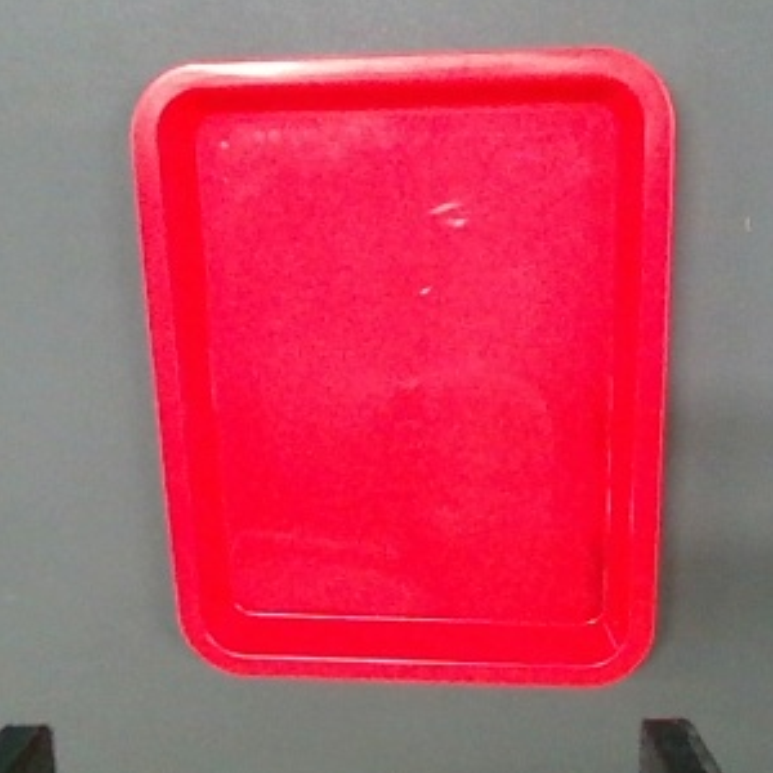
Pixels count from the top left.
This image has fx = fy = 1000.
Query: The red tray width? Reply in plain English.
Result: Edge to edge, the red tray spans 26.5 cm.
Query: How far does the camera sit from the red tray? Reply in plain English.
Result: In this image, the depth of the red tray is roughly 52.1 cm.
